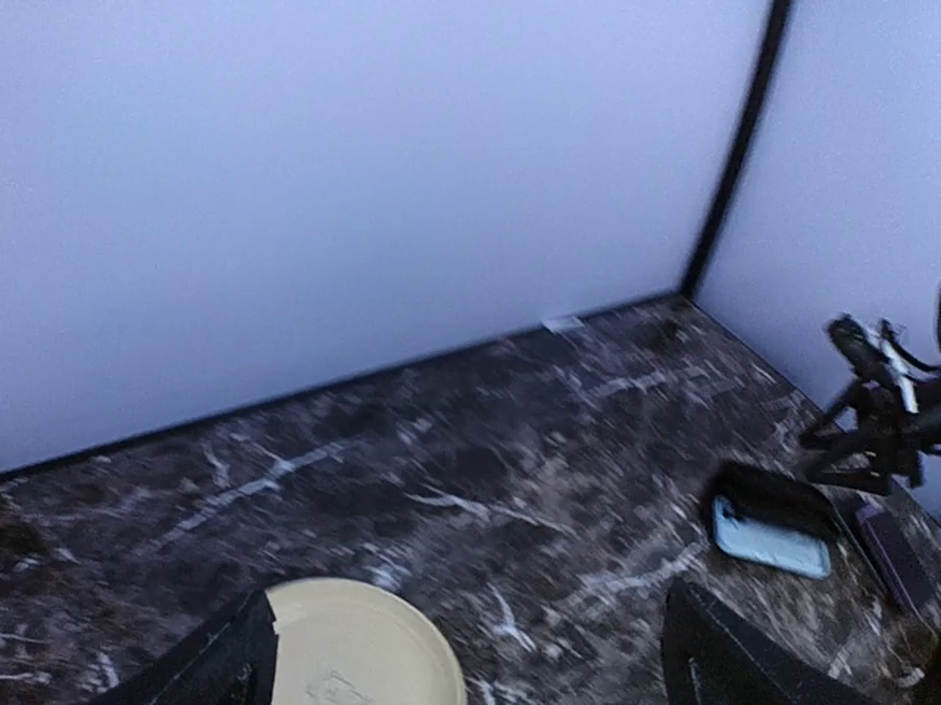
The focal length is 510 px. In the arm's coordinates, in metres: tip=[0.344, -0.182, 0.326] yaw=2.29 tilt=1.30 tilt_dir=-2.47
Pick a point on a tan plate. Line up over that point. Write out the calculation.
Tan plate: pixel (355, 645)
Going straight down, the gripper lands: below the picture
Error right in the picture ≈ -0.045 m
Error up in the picture ≈ 0.088 m
Picture right, in the arm's axes = (cos(yaw), sin(yaw)) = (cos(2.29), sin(2.29)) = (-0.659, 0.752)
Picture up, in the arm's axes = (-sin(yaw), cos(yaw)) = (-0.752, -0.659)
Move = error right * picture right + error up * picture up = -0.045 * (-0.659, 0.752) + 0.088 * (-0.752, -0.659) = (-0.037, -0.092) m
Target = tip + move = (0.344, -0.182) + (-0.037, -0.092) = (0.307, -0.274) m
Distance to move = sqrt((-0.037)^2 + (-0.092)^2) = 0.099 m
Lined up before the move (within 0.02 m)? 0.099 >= 0.02, so no
